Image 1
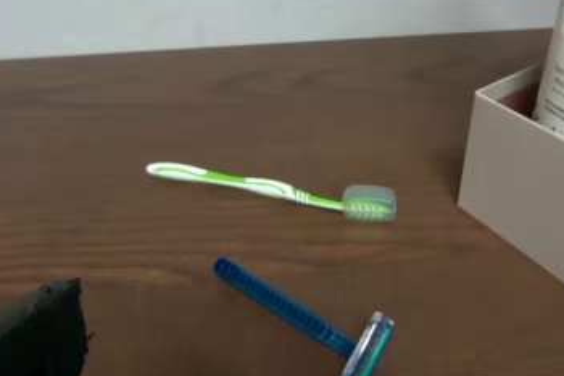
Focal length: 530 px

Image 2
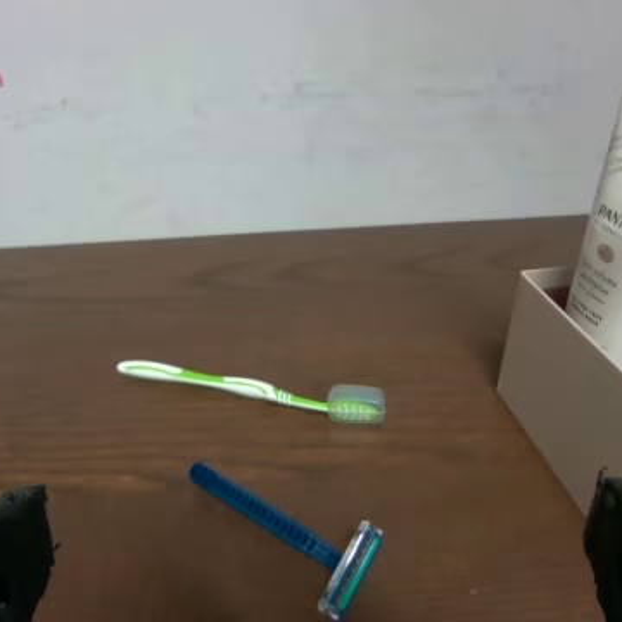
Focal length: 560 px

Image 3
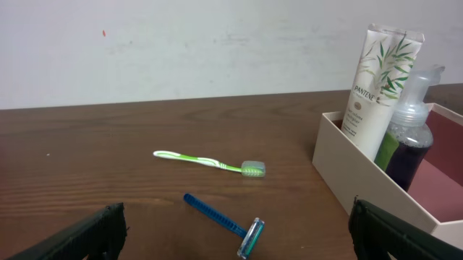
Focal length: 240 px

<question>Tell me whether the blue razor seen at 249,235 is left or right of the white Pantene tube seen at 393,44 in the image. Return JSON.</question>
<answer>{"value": "left"}</answer>
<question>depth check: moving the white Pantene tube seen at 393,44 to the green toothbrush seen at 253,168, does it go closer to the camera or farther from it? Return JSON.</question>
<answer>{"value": "farther"}</answer>
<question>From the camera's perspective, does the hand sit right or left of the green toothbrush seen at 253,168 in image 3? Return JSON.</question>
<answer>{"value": "left"}</answer>
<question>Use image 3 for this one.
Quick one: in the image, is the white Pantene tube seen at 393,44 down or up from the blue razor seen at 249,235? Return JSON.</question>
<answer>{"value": "up"}</answer>
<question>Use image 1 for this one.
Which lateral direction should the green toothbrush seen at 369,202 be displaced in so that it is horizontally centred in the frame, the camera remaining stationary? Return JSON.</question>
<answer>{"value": "left"}</answer>
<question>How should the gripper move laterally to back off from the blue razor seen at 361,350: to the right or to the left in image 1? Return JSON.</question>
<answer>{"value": "left"}</answer>
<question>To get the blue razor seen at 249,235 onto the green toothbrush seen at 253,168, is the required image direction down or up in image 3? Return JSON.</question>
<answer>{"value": "up"}</answer>
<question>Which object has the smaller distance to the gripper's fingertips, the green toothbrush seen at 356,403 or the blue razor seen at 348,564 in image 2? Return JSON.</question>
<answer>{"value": "blue razor"}</answer>
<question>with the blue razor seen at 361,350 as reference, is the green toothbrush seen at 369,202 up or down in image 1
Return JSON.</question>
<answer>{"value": "up"}</answer>
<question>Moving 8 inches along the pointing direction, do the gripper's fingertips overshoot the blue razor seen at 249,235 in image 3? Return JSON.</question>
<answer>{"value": true}</answer>
